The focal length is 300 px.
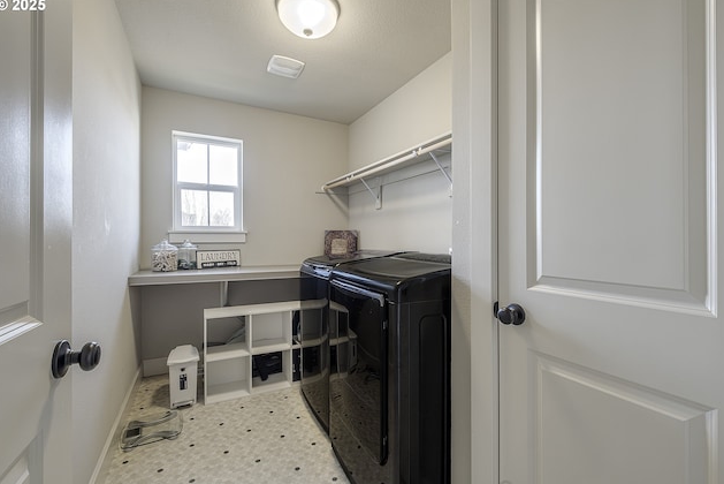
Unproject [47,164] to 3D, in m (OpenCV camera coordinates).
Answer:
(-0.60, -0.15, 0.56)

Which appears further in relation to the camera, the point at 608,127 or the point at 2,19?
the point at 608,127

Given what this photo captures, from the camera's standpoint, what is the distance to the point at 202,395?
2.25 metres

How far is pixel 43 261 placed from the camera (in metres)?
0.55

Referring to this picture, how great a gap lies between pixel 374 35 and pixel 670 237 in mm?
1878

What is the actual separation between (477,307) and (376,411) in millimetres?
588

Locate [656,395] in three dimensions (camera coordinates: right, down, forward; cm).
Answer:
(68, 36, 69)

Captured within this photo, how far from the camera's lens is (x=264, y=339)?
8.18 feet

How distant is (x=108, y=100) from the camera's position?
61.3 inches

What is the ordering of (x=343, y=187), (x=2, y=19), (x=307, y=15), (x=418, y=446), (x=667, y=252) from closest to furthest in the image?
(x=2, y=19), (x=667, y=252), (x=418, y=446), (x=307, y=15), (x=343, y=187)

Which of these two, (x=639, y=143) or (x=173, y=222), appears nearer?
(x=639, y=143)

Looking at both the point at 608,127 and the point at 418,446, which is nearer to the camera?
the point at 608,127

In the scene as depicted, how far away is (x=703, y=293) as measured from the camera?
621 millimetres

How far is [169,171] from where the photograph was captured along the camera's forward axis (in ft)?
8.57

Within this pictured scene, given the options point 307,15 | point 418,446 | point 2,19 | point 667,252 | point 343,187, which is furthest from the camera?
point 343,187

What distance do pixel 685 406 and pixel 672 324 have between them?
0.58ft

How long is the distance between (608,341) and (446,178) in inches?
58.2

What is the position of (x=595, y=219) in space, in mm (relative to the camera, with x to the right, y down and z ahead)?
(612, -59, 777)

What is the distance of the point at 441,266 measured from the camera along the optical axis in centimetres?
129

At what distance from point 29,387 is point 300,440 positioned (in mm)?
1583

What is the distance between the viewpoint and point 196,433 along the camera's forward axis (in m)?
1.81

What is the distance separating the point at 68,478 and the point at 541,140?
4.78ft

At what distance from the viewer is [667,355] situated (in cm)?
67
